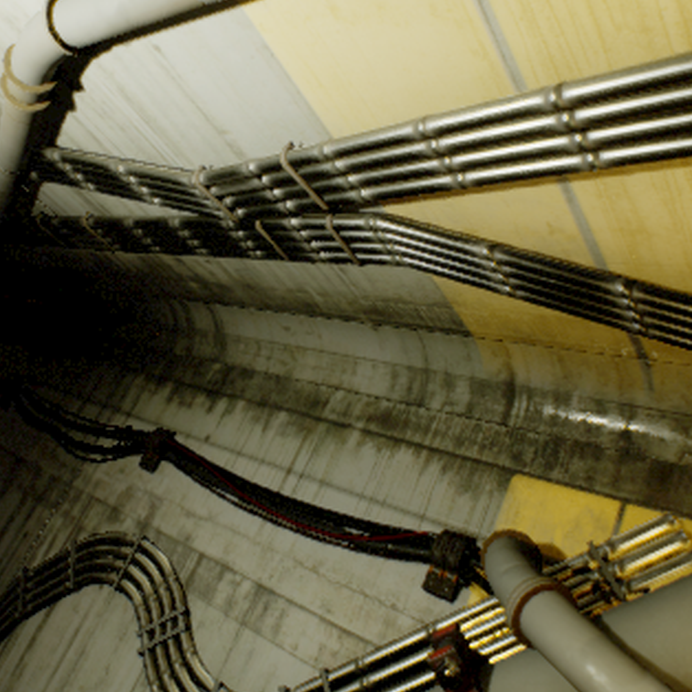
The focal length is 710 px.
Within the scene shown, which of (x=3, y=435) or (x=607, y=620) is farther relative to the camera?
(x=3, y=435)

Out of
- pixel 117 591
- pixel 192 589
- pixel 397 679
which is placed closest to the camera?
pixel 397 679

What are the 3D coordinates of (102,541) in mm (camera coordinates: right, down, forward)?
(-2122, 1658, 6026)

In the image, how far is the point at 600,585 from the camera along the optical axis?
4.05 m

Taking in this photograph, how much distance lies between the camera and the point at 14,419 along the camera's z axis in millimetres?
7910

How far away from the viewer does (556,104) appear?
102 inches

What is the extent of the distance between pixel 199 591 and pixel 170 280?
2.74 metres

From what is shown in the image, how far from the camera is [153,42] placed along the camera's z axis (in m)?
3.41

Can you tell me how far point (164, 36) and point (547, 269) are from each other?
7.35ft

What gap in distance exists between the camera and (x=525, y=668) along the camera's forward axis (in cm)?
337

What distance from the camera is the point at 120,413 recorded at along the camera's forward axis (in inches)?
275

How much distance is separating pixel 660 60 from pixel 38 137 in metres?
4.27

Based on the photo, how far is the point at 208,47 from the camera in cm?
327

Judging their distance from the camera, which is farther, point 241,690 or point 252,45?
point 241,690

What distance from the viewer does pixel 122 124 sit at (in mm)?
4264

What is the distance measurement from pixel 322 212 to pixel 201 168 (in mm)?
802

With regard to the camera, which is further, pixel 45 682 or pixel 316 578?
pixel 45 682

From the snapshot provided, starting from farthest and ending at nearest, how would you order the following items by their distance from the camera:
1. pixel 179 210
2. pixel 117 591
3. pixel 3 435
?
1. pixel 3 435
2. pixel 117 591
3. pixel 179 210

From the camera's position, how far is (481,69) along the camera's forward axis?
9.06 feet

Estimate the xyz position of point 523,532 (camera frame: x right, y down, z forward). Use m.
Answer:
(1.01, 1.08, 4.45)

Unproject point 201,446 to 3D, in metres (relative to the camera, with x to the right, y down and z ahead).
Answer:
(-1.29, 0.86, 6.16)

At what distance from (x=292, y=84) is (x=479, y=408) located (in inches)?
105

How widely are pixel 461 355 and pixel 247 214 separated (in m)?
1.81
